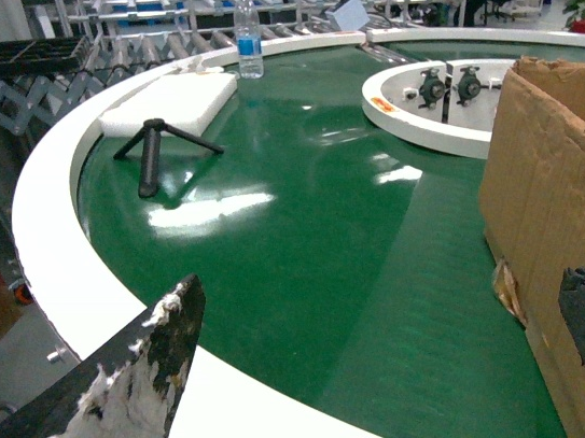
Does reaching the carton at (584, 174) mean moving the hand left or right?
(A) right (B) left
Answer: (A) right
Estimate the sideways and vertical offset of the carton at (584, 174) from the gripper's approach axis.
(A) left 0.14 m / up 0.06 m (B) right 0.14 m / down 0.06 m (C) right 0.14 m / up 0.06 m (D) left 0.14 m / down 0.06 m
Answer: (B) right 0.14 m / down 0.06 m
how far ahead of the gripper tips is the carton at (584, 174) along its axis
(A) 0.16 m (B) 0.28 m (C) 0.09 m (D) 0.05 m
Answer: (A) 0.16 m
